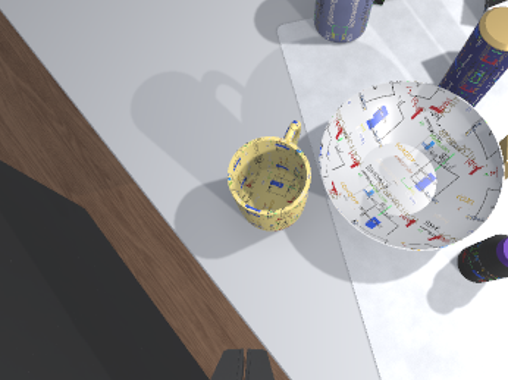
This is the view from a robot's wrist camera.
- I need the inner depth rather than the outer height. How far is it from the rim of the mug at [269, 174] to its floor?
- 7.5 centimeters
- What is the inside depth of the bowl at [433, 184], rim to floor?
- 5.6 centimeters
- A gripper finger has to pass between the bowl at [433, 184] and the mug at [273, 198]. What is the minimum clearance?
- 1.2 centimeters
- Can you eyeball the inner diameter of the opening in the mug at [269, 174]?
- 7.7 centimeters
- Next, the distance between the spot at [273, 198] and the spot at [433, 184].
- 19.3 centimeters
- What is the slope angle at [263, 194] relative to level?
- 0 degrees
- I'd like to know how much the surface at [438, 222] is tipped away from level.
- 43 degrees
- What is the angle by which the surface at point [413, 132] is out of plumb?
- 50 degrees
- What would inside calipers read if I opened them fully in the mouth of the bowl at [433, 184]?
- 19.4 centimeters
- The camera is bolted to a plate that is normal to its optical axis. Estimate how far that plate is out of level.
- 19 degrees
